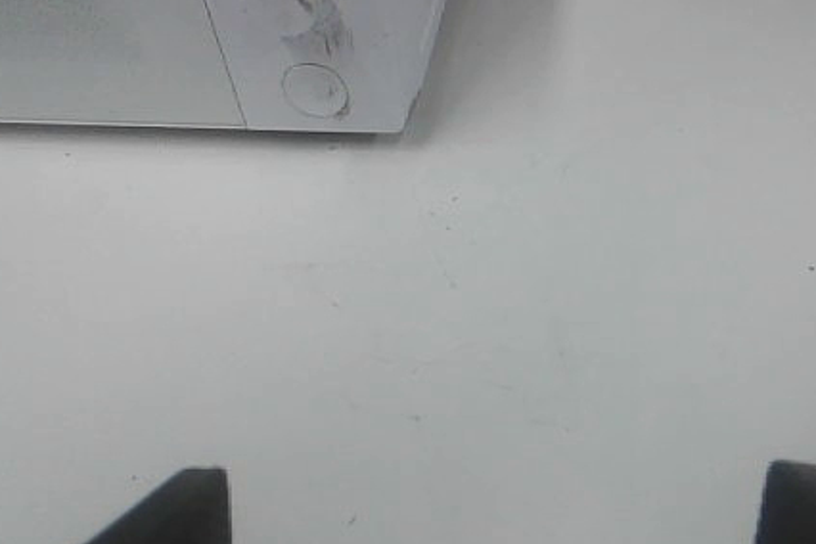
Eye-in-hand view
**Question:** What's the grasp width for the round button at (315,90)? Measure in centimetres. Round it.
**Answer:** Maybe 4 cm.

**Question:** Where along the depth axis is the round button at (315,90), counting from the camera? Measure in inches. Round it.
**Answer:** It's about 21 in away.

